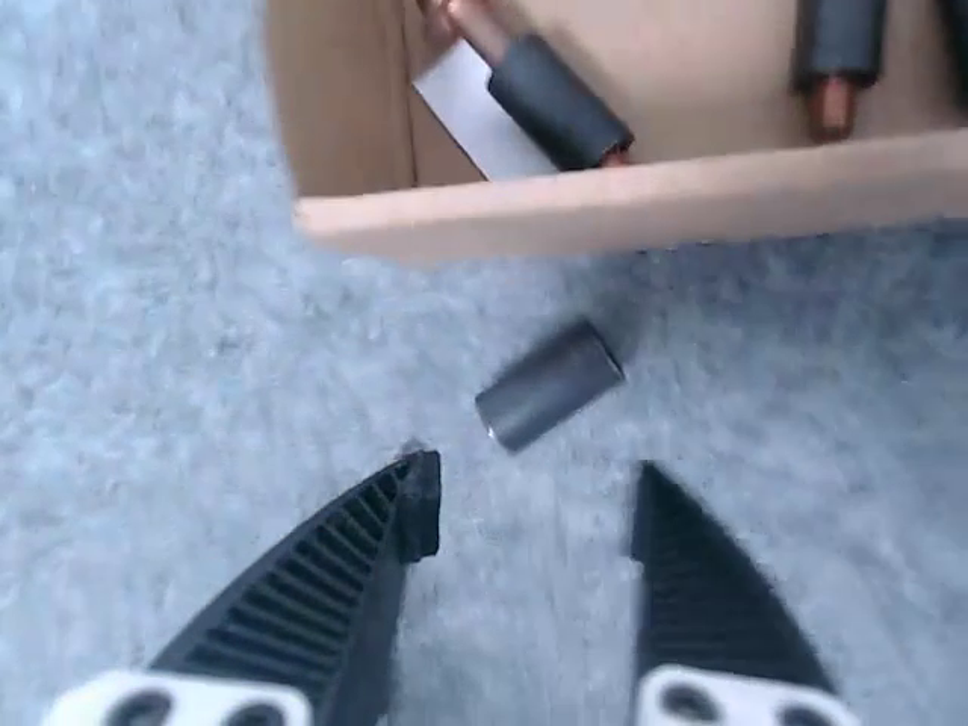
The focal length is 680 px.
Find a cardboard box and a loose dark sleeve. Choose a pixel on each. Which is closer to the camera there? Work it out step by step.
Cardboard box: pixel (636, 204), depth: about 10.9 cm
Loose dark sleeve: pixel (548, 386), depth: about 16.1 cm
Comparison: 10.9 < 16.1
Closer: cardboard box
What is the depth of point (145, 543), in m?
0.205
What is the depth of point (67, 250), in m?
0.209
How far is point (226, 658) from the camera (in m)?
0.080
